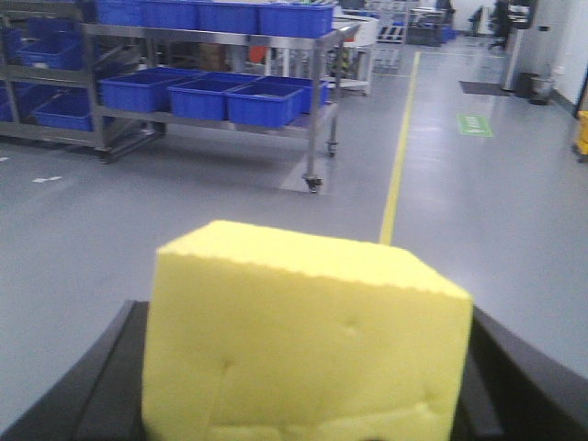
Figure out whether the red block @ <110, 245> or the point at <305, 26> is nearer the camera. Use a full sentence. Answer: This photo doesn't show any red block.
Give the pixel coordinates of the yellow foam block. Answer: <303, 334>
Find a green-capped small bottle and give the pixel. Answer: I can't tell, because I don't see any green-capped small bottle.
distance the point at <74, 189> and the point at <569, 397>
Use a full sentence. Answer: Going straight from the point at <74, 189> to the point at <569, 397> covers 2.9 meters.
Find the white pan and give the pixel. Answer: I can't tell, because I don't see any white pan.
